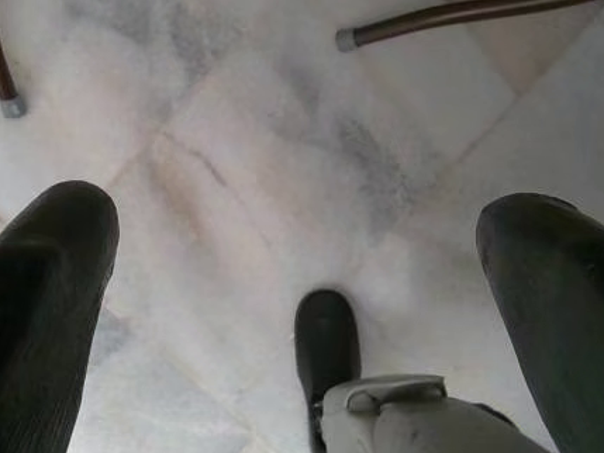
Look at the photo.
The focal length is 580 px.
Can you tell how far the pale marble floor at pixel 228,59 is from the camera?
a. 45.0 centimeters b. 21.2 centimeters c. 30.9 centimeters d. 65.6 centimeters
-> d. 65.6 centimeters
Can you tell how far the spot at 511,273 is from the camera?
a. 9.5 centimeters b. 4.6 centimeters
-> a. 9.5 centimeters
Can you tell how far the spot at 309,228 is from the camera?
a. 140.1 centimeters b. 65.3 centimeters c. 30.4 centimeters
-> b. 65.3 centimeters
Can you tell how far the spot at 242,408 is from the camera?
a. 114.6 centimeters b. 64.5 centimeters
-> b. 64.5 centimeters
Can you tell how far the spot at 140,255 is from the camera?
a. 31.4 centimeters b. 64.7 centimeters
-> b. 64.7 centimeters
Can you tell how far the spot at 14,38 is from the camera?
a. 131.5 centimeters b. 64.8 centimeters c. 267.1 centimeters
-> b. 64.8 centimeters
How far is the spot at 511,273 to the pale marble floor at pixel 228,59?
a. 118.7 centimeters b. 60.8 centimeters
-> b. 60.8 centimeters
